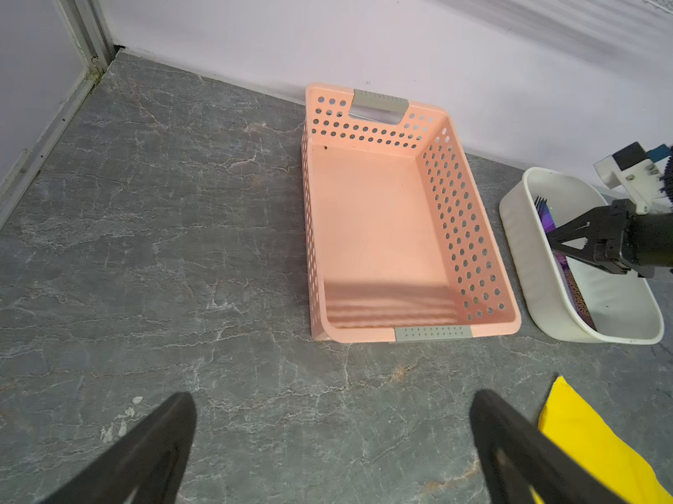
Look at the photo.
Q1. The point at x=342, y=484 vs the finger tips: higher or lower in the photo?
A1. In the photo, the point at x=342, y=484 appears lower than the finger tips.

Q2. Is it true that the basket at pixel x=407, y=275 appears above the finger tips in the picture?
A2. Yes.

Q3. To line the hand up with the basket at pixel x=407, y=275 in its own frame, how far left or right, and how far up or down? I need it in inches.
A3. It's 4.3 in right and 4.3 in down in the gripper's frame.

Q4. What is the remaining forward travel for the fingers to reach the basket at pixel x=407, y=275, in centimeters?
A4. Estimated 25.3 cm.

